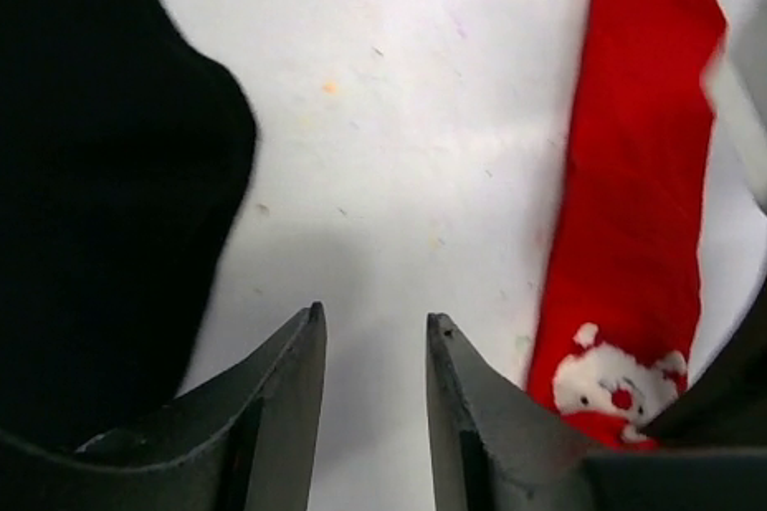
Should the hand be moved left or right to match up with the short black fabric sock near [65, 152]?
Left
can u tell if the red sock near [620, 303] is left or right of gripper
Right
